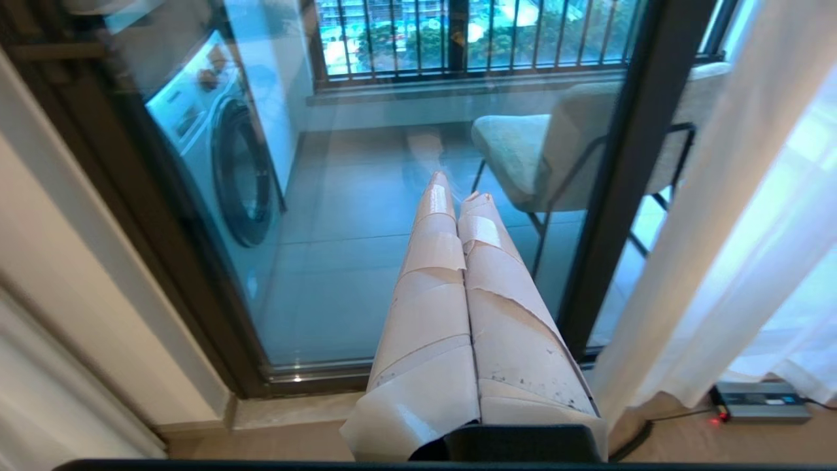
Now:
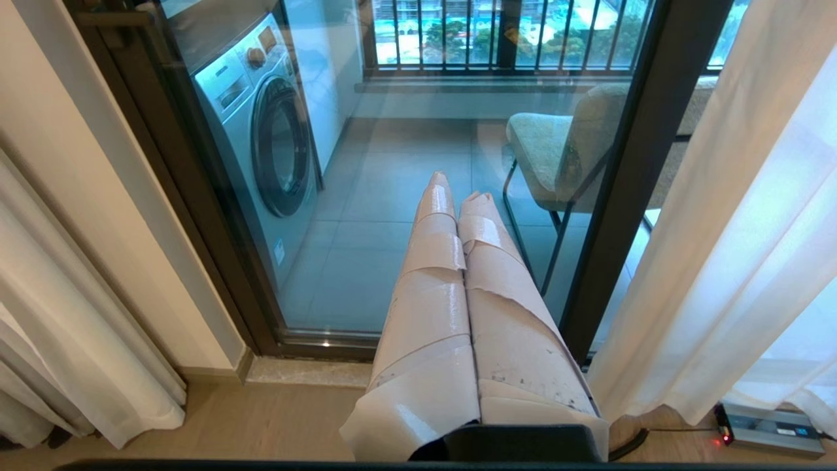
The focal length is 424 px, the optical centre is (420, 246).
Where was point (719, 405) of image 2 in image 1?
[714, 385]
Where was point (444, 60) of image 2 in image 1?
[396, 67]
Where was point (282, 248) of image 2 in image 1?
[254, 279]
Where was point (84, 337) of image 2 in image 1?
[38, 409]
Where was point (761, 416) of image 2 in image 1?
[750, 390]
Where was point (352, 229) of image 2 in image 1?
[324, 254]
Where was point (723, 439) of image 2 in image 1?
[721, 418]
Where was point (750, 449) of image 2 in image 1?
[745, 423]
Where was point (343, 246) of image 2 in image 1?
[317, 273]
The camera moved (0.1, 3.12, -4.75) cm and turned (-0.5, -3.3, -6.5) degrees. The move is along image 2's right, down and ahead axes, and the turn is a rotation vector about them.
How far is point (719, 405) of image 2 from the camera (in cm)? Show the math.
In image 1: (714, 385)
Lens distortion: small
Without the rotation = (714, 385) rotated by (0.5, 3.3, 6.5) degrees = (732, 422)
Disparity in y = 422 − 405 = 17 px
Pixels from centre = 422 − 246 = 176 px
Depth = (focal length × move down − pixels from centre × move ahead) ÷ disparity = (424 × 3.12 − 176 × (-4.75)) ÷ 17 = (1322.88 − (-836)) ÷ 17 = 2158.88 ÷ 17 = 127.0 cm
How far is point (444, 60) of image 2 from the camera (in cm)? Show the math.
In image 1: (396, 67)
Lens distortion: small
Without the rotation = (396, 67) rotated by (0.5, 3.3, 6.5) degrees = (441, 62)
Disparity in x = 441 − 444 = -3 px, too small to triangulate
Depth ≈ 74.1 cm
